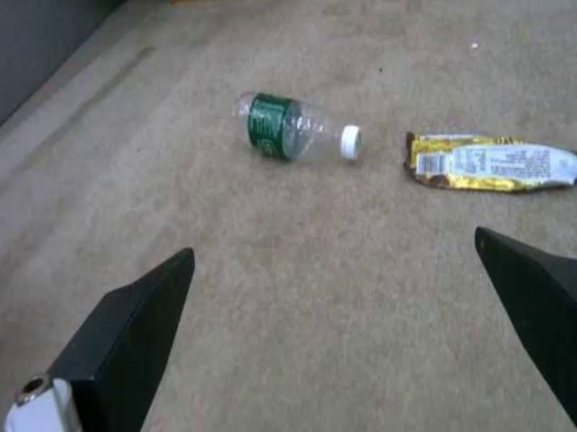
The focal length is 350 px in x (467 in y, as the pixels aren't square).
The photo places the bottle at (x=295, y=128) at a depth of 45.0 cm.
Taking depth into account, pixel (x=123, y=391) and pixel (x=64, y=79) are 90.6 cm apart.
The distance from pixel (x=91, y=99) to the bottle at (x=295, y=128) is 49.5 cm.
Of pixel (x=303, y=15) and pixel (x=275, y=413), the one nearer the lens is pixel (x=275, y=413).
